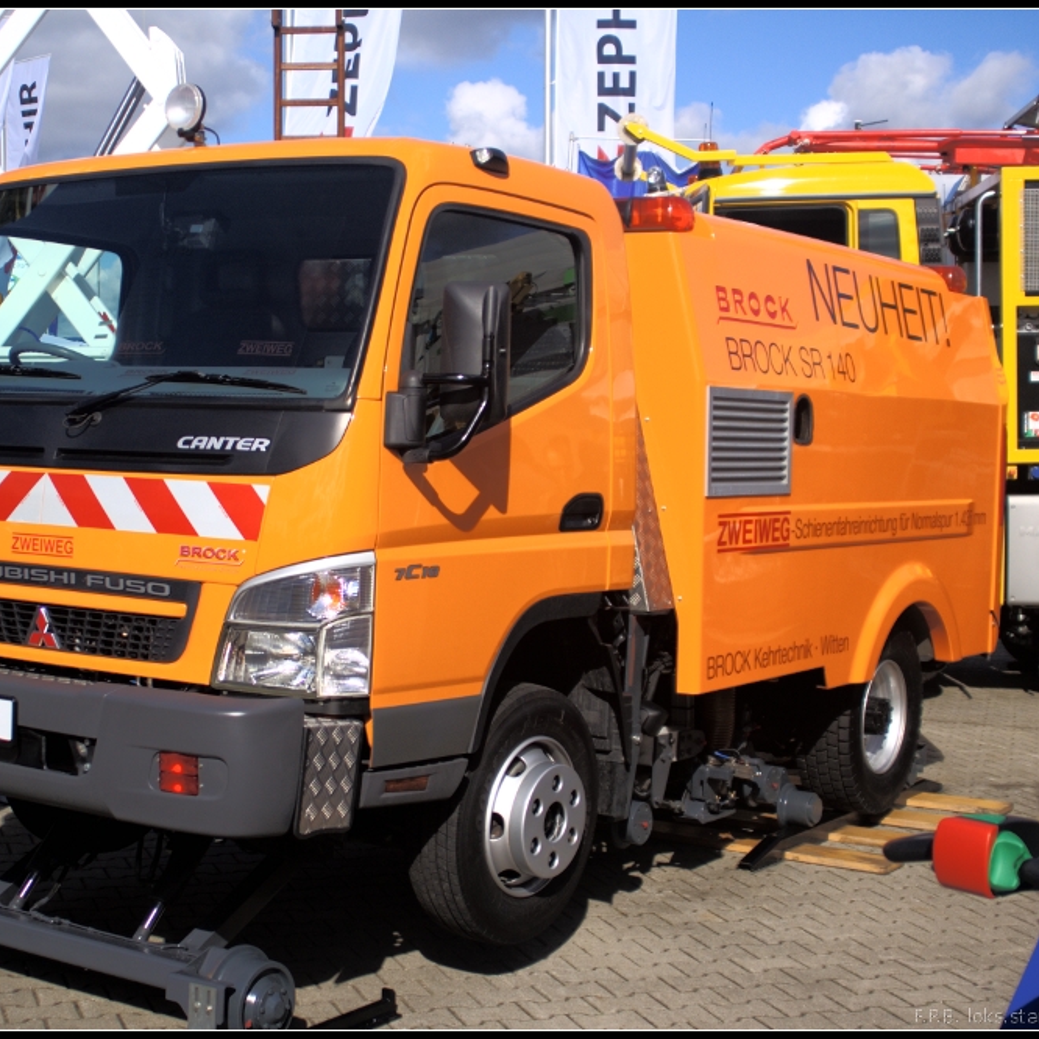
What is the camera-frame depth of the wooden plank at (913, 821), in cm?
690.2
